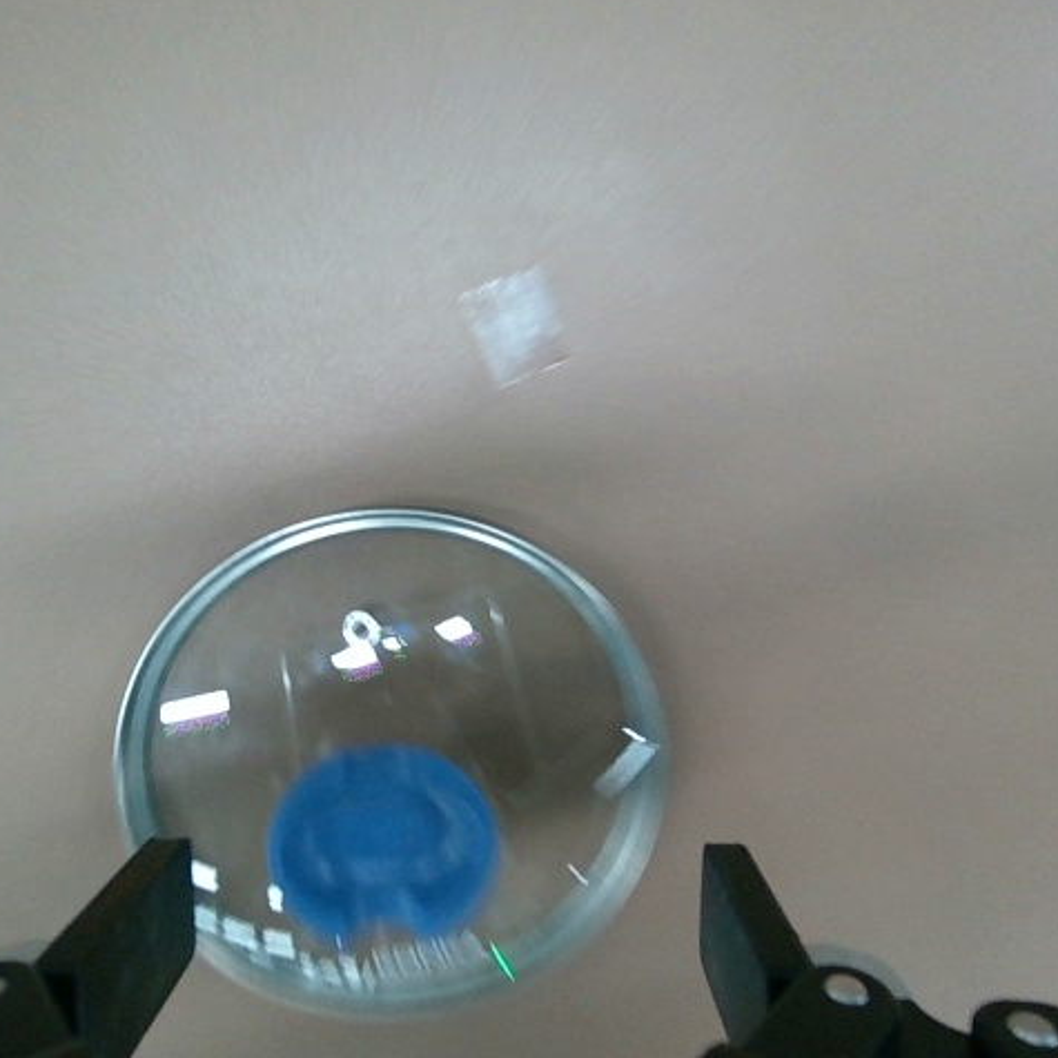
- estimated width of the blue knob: 6.6 cm.
